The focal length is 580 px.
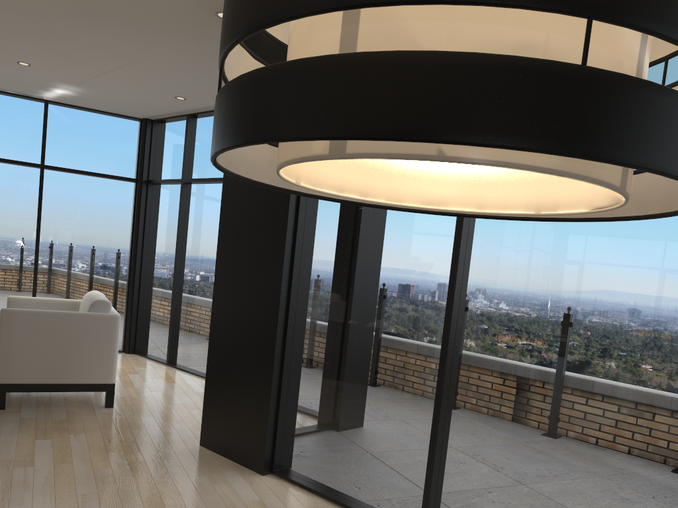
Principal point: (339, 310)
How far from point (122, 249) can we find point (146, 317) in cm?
84

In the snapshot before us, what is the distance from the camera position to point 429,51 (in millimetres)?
419

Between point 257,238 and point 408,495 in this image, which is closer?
point 408,495

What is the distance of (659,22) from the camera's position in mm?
429

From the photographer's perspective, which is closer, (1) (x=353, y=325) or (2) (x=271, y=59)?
(1) (x=353, y=325)

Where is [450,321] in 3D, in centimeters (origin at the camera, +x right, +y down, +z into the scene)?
(53, 6, 275)

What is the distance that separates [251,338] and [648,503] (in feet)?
7.47

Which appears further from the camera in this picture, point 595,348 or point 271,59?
point 271,59

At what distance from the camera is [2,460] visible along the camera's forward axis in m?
3.34

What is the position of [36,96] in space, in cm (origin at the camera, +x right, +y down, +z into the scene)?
(-323, -228, 624)

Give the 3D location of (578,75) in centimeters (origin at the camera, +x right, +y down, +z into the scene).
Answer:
(17, -17, 42)

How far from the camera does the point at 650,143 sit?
0.44 meters

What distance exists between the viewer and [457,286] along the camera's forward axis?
2752mm

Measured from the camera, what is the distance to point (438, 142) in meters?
0.42

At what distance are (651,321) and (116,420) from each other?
3601 millimetres

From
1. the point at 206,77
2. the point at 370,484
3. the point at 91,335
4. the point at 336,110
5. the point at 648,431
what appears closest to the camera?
the point at 336,110

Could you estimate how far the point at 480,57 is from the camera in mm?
413

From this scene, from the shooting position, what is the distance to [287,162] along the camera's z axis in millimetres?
597

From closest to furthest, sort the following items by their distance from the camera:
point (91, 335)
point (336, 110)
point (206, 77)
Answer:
point (336, 110) → point (91, 335) → point (206, 77)

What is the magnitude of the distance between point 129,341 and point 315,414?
4.19m

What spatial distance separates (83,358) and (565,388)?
11.6 feet

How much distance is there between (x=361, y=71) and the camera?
1.43ft

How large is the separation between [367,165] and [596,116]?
213mm
